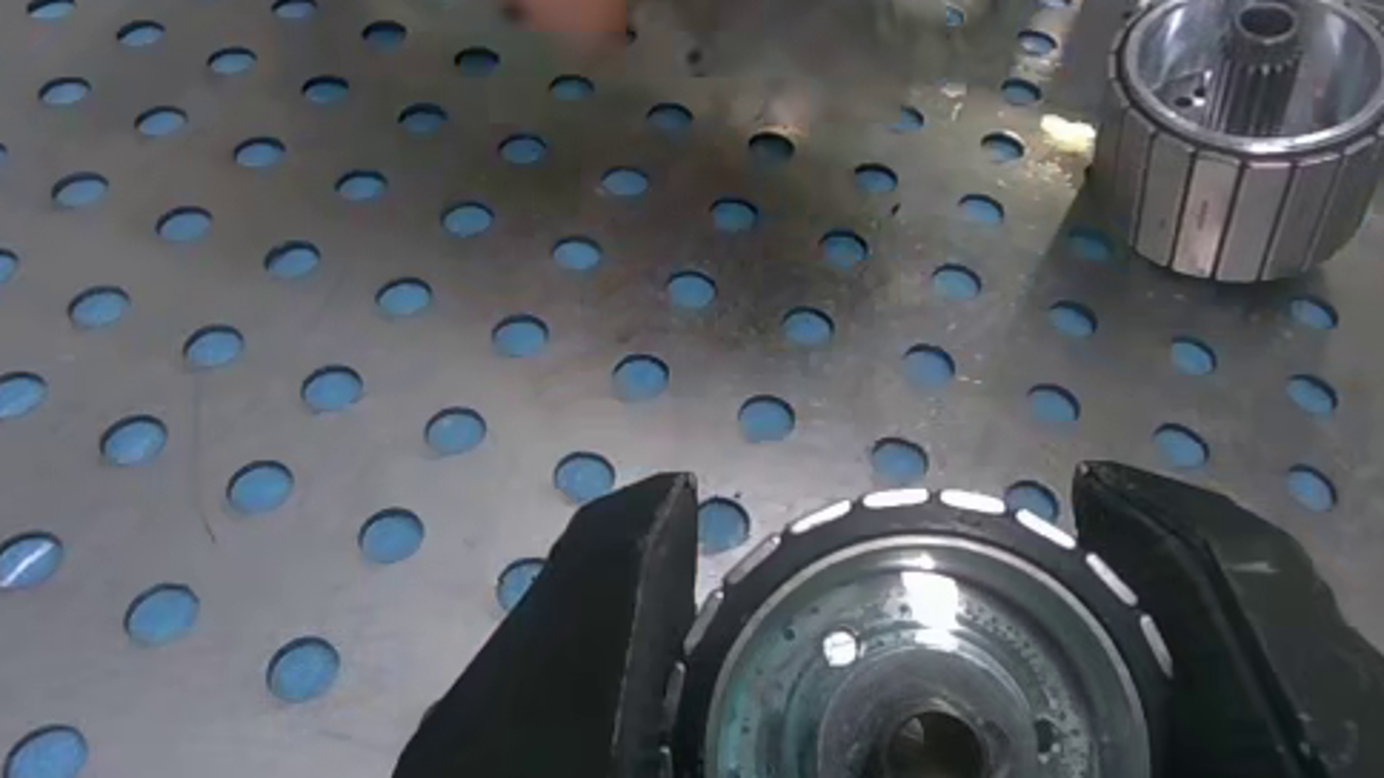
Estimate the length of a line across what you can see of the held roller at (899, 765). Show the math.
Actual span ~ 3.5 cm
Endpoints: (673, 765), (1162, 765)
Span in the image = 1162 - 673 = 489 px
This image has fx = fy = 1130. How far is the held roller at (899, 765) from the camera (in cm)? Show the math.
Depth = focal length * actual span / span in the image = 1130 * 3.5 / 489 = 8.1 cm
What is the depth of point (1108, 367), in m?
0.139
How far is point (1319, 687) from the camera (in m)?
0.069
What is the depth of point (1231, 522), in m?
0.087
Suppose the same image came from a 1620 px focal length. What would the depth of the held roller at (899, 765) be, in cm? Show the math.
Depth = focal length * actual span / span in the image = 1620 * 3.5 / 489 = 11.6 cm
